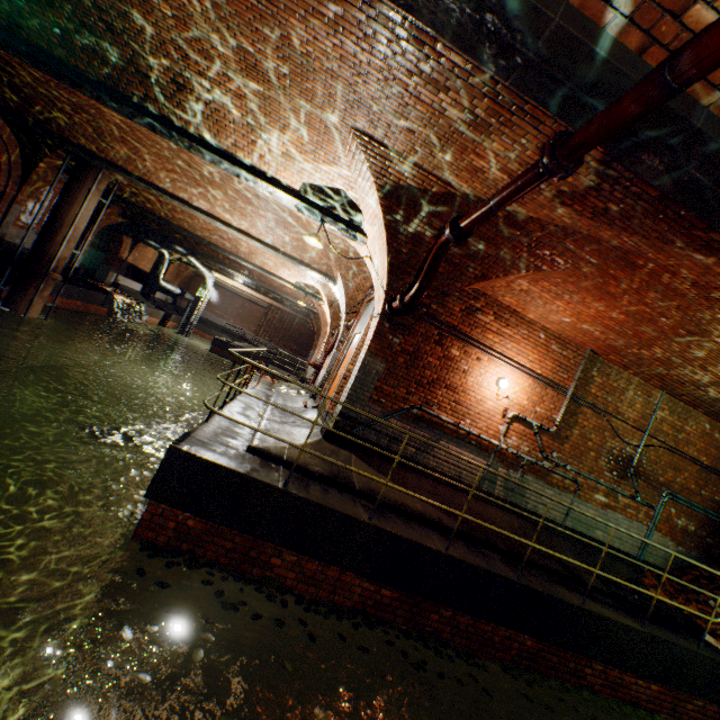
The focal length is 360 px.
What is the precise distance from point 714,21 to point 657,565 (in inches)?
424

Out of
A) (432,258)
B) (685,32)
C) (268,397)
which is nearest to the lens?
(685,32)

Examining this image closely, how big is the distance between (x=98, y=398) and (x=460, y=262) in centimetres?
2088

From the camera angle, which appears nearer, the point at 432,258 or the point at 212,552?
the point at 212,552

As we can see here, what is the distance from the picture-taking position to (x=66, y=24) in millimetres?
5371

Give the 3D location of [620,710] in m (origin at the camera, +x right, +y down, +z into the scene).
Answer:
(4.00, 5.38, 5.53)

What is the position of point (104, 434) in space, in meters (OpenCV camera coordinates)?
(-11.16, 3.26, 15.70)

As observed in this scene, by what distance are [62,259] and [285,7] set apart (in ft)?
44.1

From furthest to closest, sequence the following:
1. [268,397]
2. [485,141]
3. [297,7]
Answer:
[268,397] → [485,141] → [297,7]

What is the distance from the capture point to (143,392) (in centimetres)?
2422

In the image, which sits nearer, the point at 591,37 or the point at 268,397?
the point at 591,37

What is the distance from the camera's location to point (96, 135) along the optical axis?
9781 millimetres

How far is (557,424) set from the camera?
797cm

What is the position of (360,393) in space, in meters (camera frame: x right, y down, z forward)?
(0.01, 0.64, 6.95)

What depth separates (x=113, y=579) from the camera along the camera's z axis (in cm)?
436

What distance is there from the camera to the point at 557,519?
804 centimetres

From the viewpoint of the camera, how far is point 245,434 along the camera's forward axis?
6.20 metres

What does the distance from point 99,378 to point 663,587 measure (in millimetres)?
26266

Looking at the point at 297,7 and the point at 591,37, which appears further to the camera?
the point at 297,7

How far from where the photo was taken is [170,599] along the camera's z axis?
14.7 feet

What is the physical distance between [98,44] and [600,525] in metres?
13.1

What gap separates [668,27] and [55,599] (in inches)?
463

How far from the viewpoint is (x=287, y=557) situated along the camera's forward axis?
4738 mm
